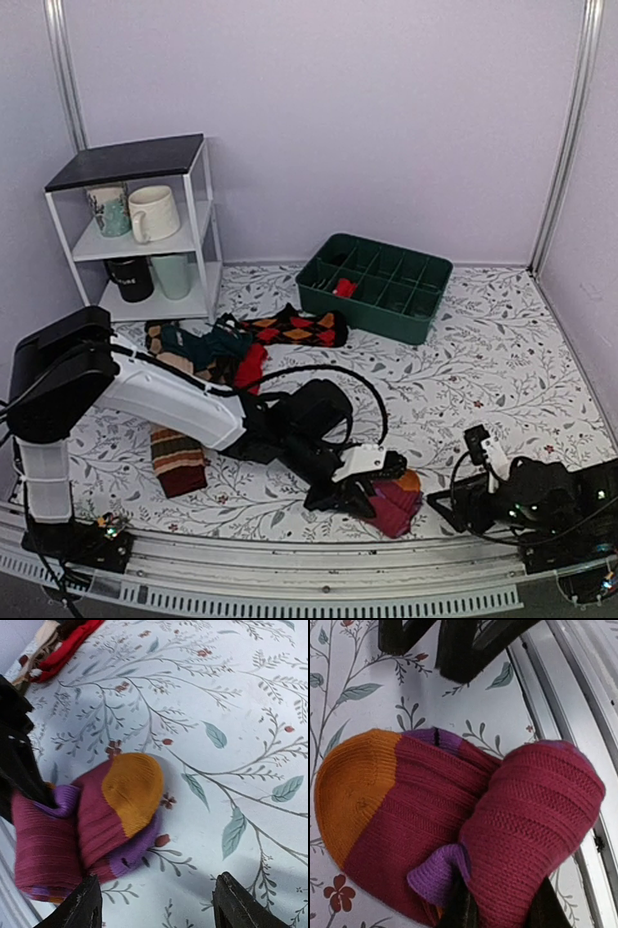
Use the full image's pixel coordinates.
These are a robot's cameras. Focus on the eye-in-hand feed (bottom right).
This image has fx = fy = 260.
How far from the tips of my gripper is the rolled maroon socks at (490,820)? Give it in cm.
3.1cm
